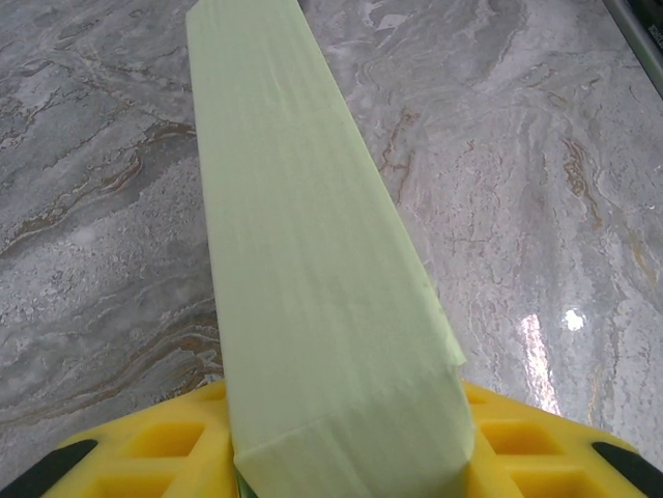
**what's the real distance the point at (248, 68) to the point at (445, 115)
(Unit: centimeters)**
Just about 20.9 centimetres.

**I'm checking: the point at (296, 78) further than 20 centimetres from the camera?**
no

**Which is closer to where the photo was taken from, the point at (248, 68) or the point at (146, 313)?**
The point at (248, 68) is nearer.

